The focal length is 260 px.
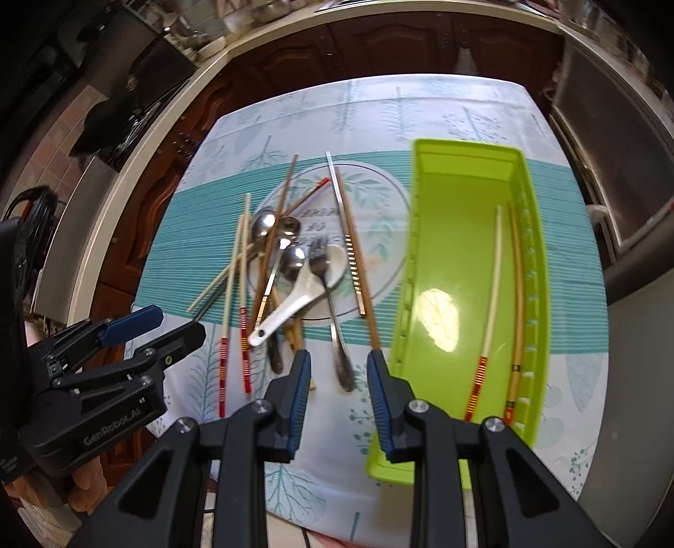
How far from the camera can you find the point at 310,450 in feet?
0.68

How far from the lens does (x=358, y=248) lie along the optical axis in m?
0.25

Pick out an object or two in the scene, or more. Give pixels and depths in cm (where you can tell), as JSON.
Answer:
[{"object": "tray", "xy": [405, 321], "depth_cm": 18.9}, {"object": "grey appliance", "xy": [611, 148]}]

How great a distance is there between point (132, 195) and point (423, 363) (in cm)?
61.8

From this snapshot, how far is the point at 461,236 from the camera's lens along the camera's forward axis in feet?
0.73

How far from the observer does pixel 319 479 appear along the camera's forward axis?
0.636ft

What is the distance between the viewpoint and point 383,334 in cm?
22.1

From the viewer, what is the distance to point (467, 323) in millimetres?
198

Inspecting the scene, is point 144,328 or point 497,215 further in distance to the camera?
point 497,215

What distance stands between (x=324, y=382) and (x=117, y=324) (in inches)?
7.13

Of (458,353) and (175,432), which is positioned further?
(458,353)

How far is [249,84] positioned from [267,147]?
0.63 metres

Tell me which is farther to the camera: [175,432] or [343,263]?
[343,263]

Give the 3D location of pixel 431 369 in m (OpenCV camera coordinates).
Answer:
(0.077, 0.065, 0.196)

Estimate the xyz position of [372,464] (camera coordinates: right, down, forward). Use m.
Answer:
(0.024, 0.122, 0.150)

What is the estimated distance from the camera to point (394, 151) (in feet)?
0.92

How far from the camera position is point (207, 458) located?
65mm

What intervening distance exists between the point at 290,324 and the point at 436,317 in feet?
0.45
